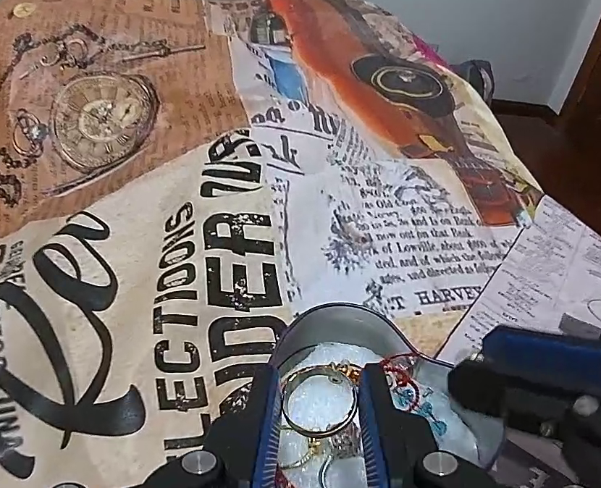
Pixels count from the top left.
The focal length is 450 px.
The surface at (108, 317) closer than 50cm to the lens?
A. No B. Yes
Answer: B
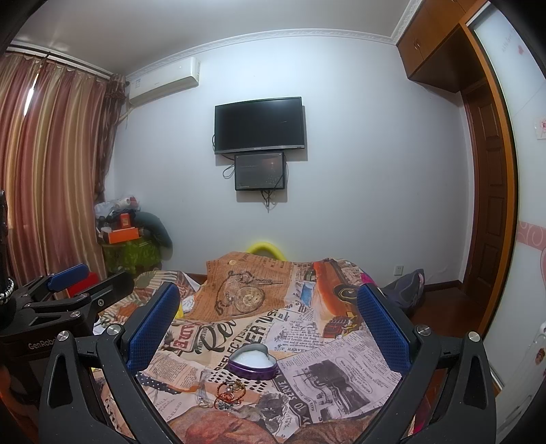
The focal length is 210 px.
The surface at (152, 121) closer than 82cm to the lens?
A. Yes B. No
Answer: B
